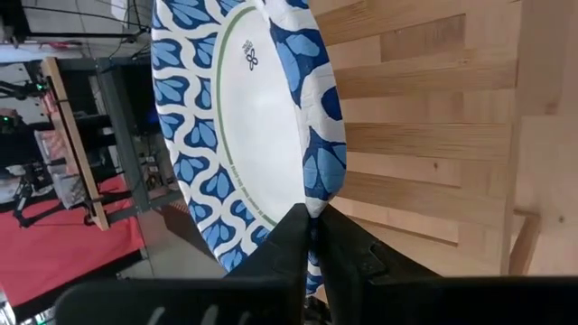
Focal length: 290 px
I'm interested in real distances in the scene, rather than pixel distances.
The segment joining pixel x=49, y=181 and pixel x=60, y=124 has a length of 61 cm.
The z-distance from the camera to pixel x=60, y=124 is 202 cm.
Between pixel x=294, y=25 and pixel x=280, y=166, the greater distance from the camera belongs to pixel x=280, y=166.
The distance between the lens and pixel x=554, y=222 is 24 cm.
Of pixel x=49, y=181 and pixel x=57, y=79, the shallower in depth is pixel x=57, y=79.
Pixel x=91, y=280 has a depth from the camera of 435 cm.
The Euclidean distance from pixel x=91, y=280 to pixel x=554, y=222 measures 549 cm.
